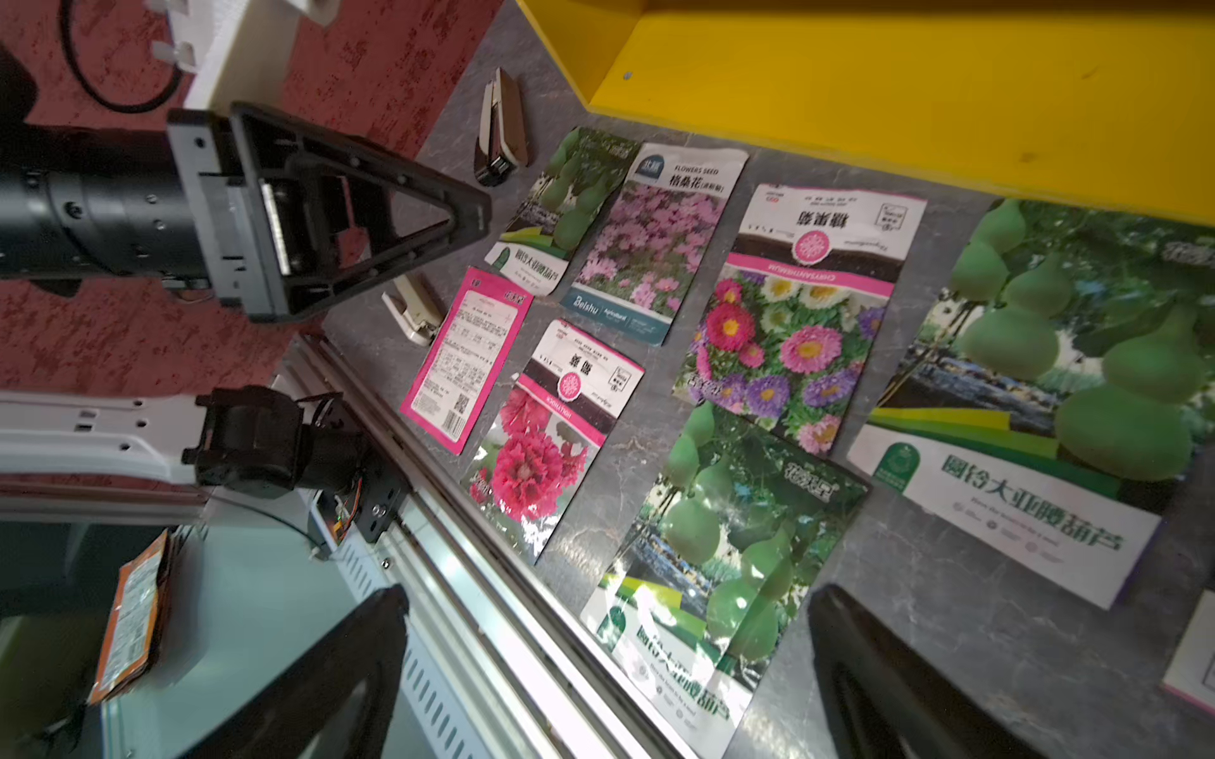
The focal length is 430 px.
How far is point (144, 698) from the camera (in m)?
0.58
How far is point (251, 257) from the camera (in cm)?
15.2
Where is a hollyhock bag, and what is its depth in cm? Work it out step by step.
Position in the image: (567, 399)
Edge pixels: (494, 525), (600, 342)
Size in pixels = sqrt((600 - 494)**2 + (525 - 342)**2) = 211 px
True size ~ 17.6 cm
Depth = focal length * true size / size in pixels = 430 * 17.6 / 211 = 35.9 cm
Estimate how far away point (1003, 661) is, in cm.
20.1
